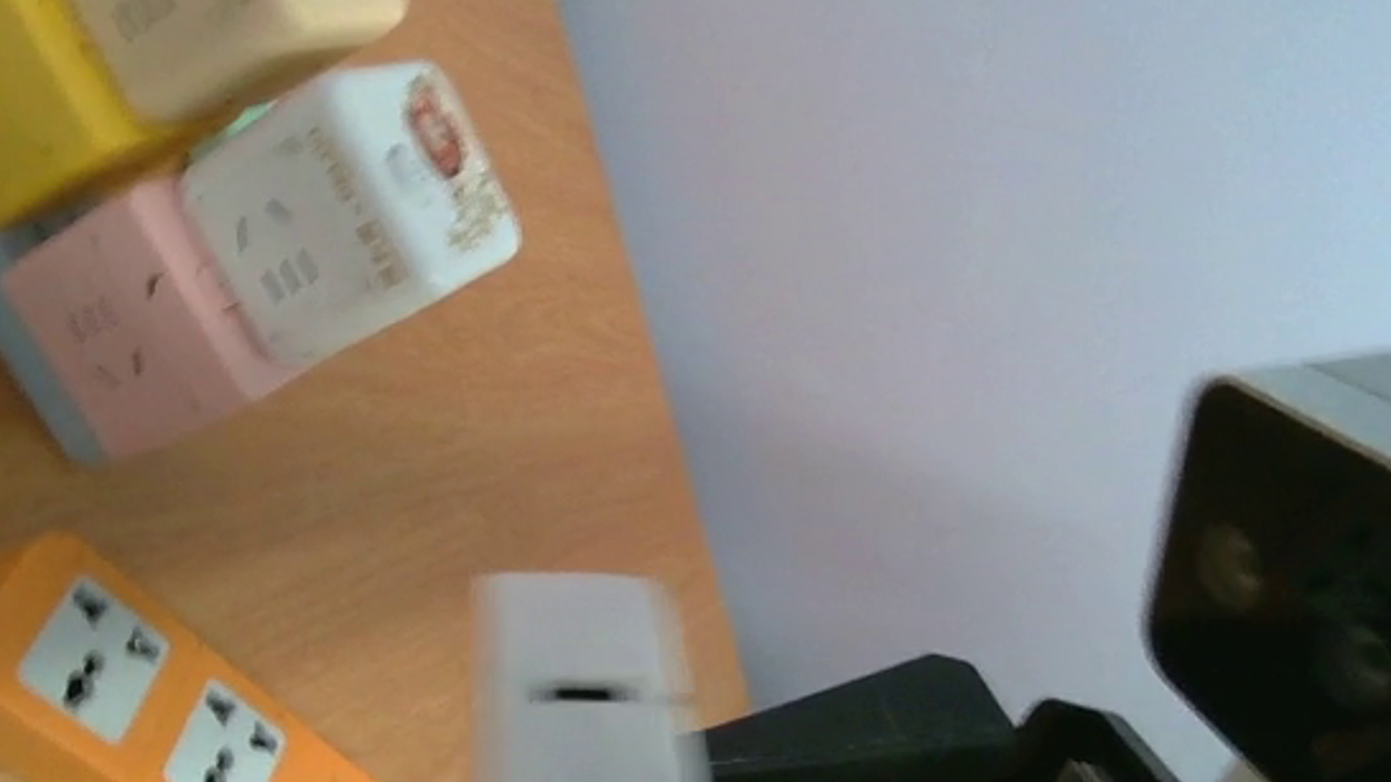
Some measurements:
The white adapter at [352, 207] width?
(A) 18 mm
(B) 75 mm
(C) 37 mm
(B) 75 mm

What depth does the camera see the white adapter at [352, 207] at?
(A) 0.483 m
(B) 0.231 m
(B) 0.231 m

